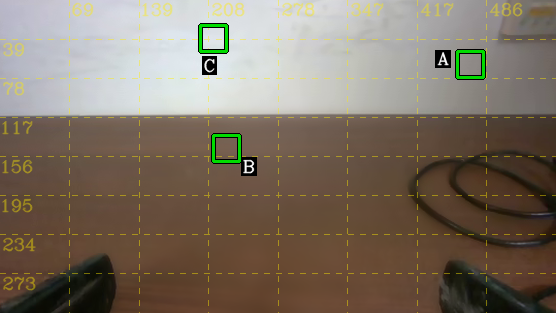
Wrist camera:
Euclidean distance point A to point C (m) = 0.439
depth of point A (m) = 0.563
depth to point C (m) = 0.569
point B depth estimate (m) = 0.520
